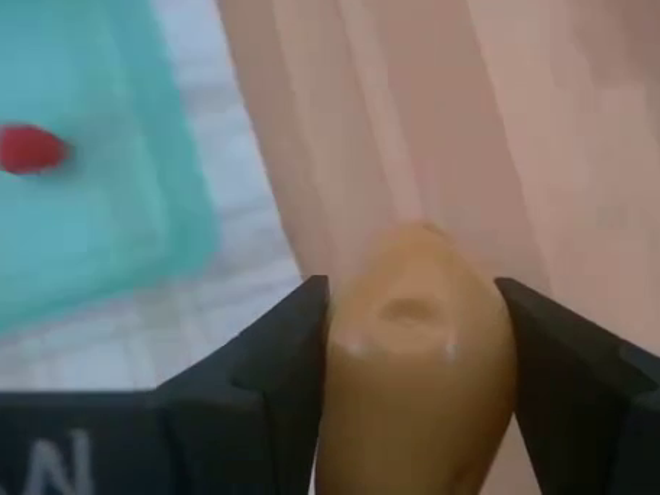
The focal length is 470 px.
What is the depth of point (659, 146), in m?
0.22
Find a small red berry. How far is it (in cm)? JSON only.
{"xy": [32, 152], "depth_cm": 20.2}
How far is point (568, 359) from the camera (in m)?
0.07
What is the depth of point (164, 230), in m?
0.22
